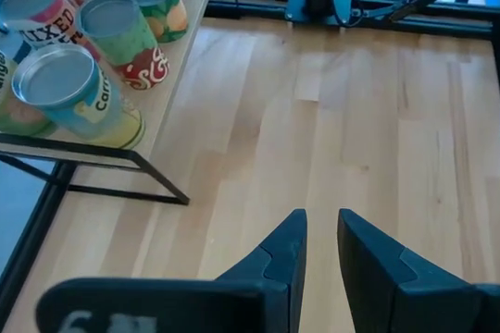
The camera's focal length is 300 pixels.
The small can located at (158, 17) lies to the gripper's left.
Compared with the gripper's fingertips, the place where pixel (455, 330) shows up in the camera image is lower.
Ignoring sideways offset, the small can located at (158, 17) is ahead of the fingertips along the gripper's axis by 307 millimetres.
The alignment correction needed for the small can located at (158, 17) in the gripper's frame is 175 millimetres to the left and 107 millimetres up.
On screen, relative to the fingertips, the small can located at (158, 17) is higher.
